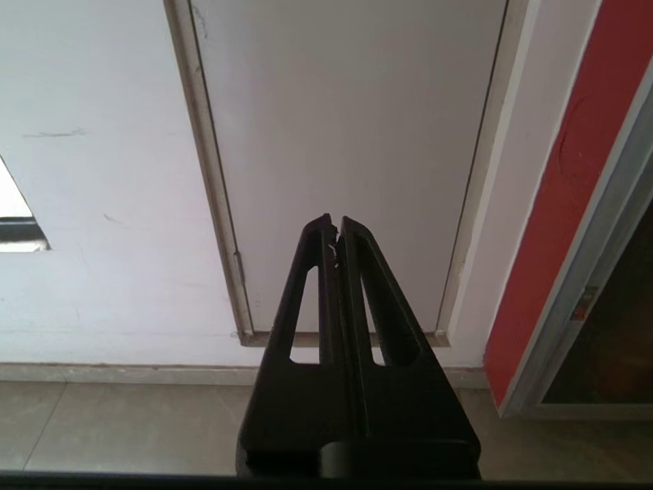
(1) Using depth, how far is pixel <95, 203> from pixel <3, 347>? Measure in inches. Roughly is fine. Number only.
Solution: 29
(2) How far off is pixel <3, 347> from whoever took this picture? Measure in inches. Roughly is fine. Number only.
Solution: 50
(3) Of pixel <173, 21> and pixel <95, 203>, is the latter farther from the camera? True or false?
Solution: True.
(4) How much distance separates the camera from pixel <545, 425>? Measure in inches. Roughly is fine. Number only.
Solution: 47
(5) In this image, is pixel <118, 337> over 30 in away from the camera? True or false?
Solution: True.
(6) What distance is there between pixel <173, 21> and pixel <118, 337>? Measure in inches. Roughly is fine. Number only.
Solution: 35
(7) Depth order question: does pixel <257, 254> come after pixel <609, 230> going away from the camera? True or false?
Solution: True.
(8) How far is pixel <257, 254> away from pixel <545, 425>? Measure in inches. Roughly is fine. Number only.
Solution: 35
